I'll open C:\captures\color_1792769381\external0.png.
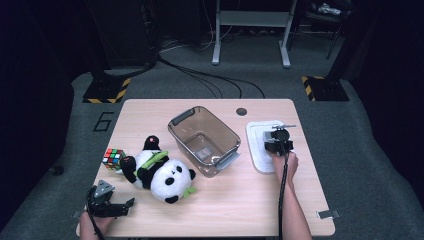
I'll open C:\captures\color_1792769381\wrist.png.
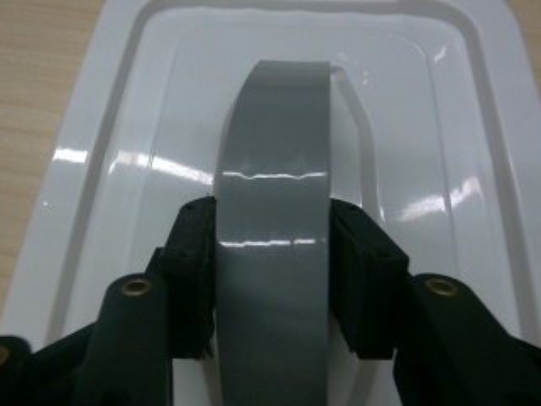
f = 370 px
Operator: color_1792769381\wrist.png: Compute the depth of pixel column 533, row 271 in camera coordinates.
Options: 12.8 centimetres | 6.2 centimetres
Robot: 12.8 centimetres
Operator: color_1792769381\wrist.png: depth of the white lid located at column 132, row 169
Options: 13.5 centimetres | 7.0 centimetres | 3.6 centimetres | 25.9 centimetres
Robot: 13.5 centimetres
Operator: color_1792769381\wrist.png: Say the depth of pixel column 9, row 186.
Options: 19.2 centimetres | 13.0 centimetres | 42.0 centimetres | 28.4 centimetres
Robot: 13.0 centimetres
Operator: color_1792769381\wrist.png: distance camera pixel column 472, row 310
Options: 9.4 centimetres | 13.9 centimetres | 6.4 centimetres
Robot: 6.4 centimetres
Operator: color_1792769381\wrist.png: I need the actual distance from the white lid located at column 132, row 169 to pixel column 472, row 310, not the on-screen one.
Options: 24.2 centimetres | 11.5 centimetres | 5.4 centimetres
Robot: 11.5 centimetres
